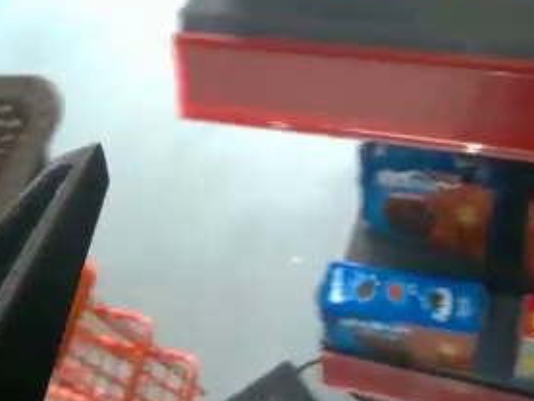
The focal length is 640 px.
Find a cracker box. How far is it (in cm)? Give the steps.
Pixel: (401, 317)
Opposite edges: (321, 305), (477, 330)
Apparent size = √((477 - 321)² + (330 - 305)²) = 158 px
Physical size ≈ 12.9 cm
Depth = focal length · physical size / apparent size = 640 · 12.9 / 158 = 52.3 cm
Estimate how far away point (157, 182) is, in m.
1.330
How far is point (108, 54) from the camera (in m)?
1.548
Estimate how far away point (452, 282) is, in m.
0.536
